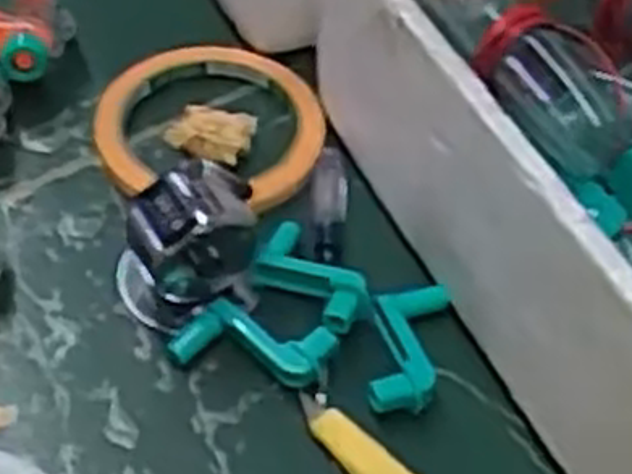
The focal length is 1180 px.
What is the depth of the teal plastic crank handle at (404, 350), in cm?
43.2
